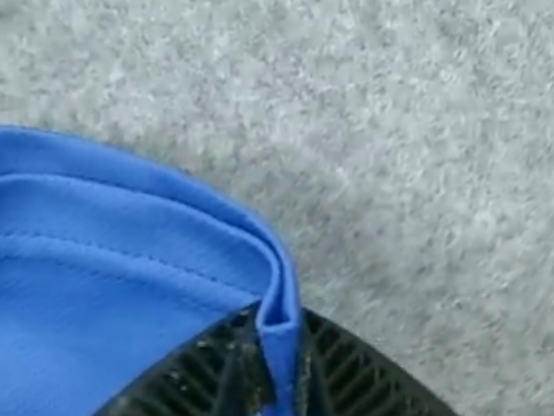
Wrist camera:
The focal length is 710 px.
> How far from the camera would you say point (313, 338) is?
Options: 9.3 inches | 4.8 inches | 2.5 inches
4.8 inches
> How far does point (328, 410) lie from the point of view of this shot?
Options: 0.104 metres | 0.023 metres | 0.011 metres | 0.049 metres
0.104 metres
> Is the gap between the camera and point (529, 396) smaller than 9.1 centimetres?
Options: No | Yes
No
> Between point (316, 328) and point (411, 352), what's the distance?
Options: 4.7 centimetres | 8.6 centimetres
4.7 centimetres
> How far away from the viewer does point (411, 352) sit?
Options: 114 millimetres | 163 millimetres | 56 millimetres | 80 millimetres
163 millimetres
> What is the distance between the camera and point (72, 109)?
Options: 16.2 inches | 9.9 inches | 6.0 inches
6.0 inches
